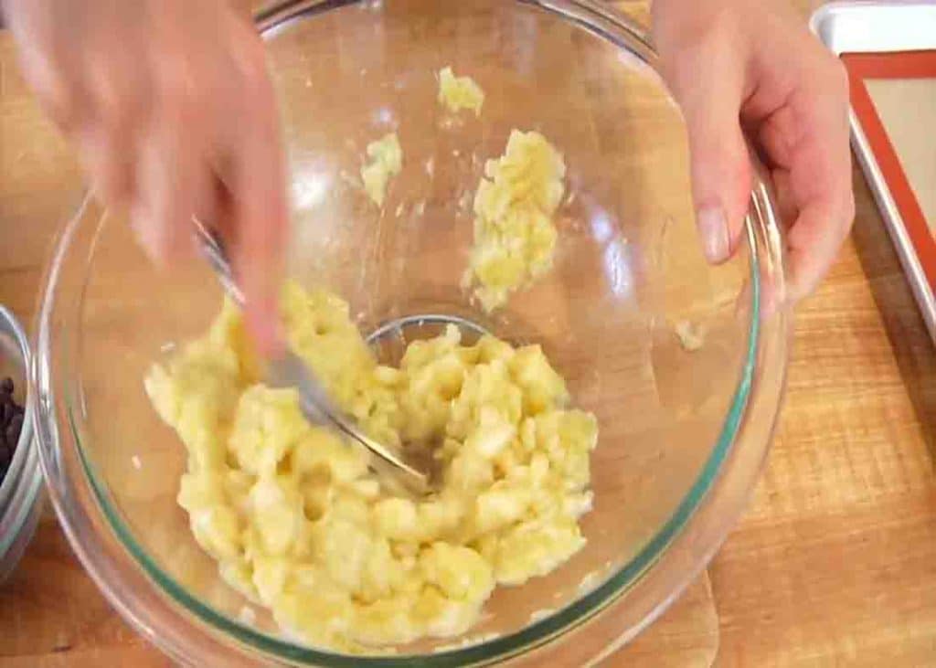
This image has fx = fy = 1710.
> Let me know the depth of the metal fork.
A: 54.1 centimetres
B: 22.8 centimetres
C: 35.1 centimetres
A
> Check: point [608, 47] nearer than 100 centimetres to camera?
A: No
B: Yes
B
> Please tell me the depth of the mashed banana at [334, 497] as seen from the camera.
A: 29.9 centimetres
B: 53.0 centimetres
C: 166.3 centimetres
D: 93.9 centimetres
B
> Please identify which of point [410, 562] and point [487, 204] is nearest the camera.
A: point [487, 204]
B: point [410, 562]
B
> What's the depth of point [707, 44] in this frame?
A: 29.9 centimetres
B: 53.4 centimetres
B
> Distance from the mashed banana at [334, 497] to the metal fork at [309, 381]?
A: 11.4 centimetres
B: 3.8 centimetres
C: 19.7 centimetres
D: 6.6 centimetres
B
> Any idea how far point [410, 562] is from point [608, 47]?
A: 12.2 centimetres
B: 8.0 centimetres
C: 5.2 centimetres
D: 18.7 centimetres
D
